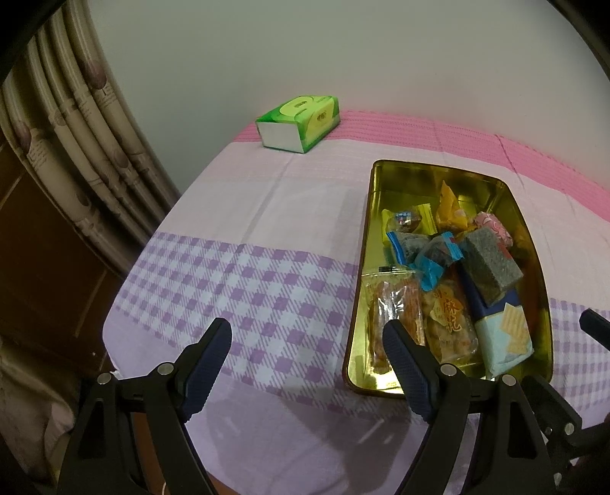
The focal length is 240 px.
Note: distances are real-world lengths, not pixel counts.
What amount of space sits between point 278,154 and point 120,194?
677 millimetres

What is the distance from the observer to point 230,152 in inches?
16.29

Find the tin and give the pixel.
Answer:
(543, 301)

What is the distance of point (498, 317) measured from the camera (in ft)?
0.458

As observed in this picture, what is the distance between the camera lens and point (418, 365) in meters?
0.073

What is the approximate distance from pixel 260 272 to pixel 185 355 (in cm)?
16.2

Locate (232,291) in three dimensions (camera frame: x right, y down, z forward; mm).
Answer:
(-75, 34, 232)

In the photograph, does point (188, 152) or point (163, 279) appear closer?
point (163, 279)

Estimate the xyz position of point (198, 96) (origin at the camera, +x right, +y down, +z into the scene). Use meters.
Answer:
(-0.299, -0.451, 0.490)

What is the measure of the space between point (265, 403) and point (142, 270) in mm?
249

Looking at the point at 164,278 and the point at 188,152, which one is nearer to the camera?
the point at 164,278

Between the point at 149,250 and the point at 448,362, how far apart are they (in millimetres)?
387

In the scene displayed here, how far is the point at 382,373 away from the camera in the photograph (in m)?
0.158

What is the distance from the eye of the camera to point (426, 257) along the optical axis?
184 mm

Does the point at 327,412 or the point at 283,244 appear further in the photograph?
the point at 283,244

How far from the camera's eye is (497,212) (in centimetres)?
21.9

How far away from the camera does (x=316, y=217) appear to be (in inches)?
10.60

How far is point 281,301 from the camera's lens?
21.4cm
